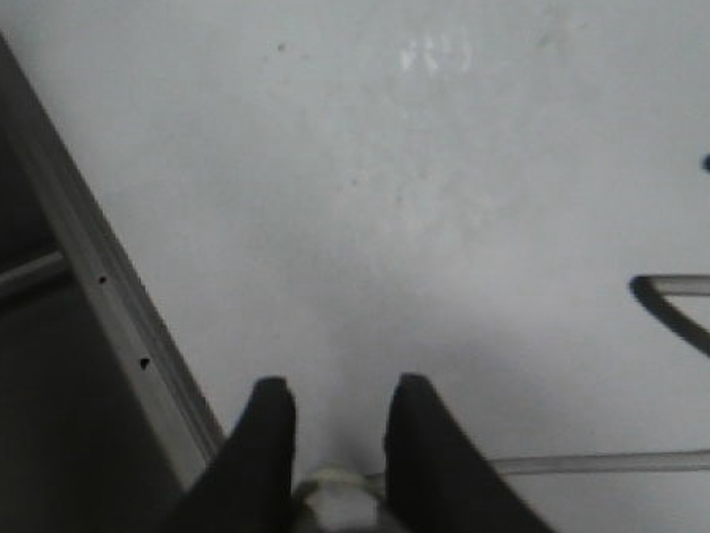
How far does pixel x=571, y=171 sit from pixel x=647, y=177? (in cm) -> 1.5 cm
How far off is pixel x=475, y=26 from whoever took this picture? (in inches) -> 6.9 in
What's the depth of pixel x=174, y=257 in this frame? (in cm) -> 22.2 cm
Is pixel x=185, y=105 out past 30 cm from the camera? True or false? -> False
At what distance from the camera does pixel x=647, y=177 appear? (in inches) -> 6.0 in
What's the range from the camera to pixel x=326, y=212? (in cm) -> 19.6 cm
